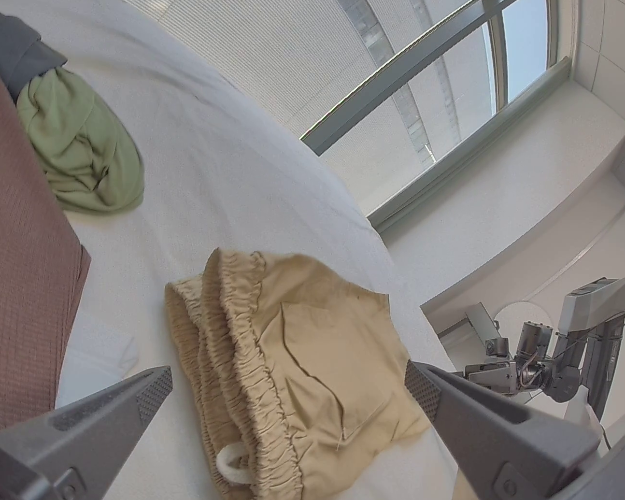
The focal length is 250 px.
Q: Tell me the distance from the camera to the point at <190, 393>. I need it in millimeters.
A: Approximately 132 mm.
Q: need distance the point at <407, 103> to the point at <313, 152>
I need it in millimeters.
A: Approximately 736 mm.
Q: Estimate depth: the point at <404, 348>. I need it in millimeters.
A: Approximately 491 mm.
Q: Camera distance of the point at <172, 22> in millimeters?
A: Approximately 685 mm.
Q: How far away does the point at <407, 103> sit from the point where this was shot in millimeters?
A: Approximately 1462 mm.
Q: Camera-to-point at <313, 152> range in millimeters?
A: Approximately 1438 mm.
